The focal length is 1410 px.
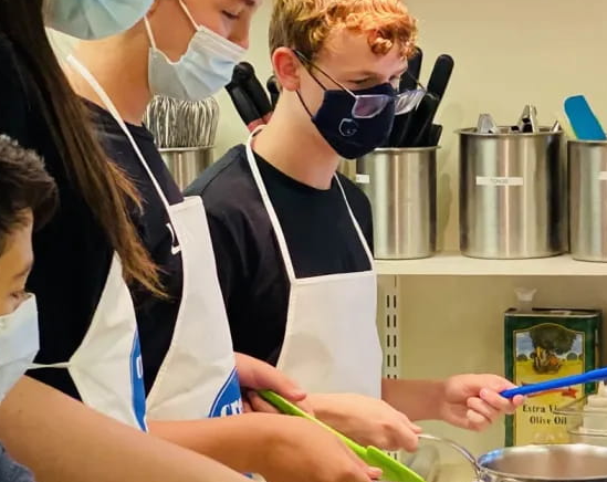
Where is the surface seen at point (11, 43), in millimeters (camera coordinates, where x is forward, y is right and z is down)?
(1017, -210, -142)

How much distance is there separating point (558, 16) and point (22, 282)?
174 cm

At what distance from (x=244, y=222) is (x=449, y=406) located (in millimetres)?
394

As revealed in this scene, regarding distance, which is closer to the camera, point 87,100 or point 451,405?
point 87,100

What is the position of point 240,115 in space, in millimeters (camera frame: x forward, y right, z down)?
(2430, -108, -215)

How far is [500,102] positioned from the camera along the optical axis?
2.57 meters

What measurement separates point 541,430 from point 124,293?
4.58 feet

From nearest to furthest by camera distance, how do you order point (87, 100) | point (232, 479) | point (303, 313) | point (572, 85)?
1. point (232, 479)
2. point (87, 100)
3. point (303, 313)
4. point (572, 85)

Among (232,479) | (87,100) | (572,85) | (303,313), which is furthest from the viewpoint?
(572,85)

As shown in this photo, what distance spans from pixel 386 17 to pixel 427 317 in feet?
2.68

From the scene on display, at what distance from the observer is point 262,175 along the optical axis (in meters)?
1.97

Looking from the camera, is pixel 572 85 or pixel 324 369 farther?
pixel 572 85

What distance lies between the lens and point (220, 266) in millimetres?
1872

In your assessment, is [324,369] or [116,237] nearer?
[116,237]

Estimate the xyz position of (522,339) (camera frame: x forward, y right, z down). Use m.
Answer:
(2.48, 0.38, 0.17)

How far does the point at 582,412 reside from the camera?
2017 mm

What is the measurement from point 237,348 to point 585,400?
20.8 inches

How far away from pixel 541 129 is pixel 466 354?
458mm

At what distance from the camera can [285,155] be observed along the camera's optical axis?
6.51 feet

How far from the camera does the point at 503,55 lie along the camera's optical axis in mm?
2556

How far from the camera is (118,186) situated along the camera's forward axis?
3.77 feet

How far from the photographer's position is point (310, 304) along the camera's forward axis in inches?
76.3

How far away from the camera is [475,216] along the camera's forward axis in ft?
7.85
